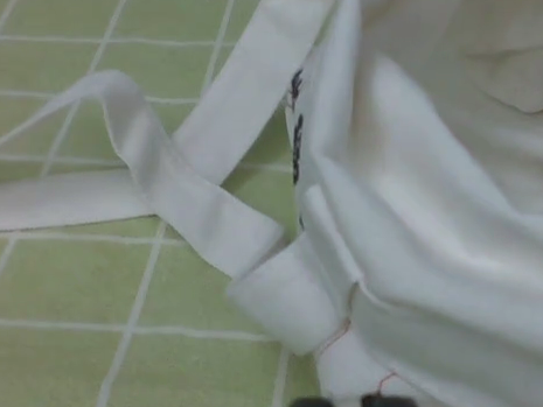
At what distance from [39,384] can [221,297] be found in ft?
0.188

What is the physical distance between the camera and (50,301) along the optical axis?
0.317m

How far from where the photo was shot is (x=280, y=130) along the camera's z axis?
36.9 centimetres

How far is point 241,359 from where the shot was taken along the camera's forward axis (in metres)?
0.296

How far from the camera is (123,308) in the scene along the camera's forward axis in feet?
1.025

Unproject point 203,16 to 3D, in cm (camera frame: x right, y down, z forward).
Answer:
(-2.8, -7.7, 43.9)

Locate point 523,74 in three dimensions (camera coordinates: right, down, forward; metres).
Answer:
(0.079, -0.041, 0.328)

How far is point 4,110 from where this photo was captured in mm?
396

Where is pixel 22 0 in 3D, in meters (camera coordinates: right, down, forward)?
(-0.105, -0.086, 0.457)

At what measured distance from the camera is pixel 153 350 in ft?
0.983

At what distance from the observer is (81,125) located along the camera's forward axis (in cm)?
38.4

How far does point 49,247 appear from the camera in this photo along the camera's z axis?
0.335 metres

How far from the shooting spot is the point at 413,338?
0.750ft
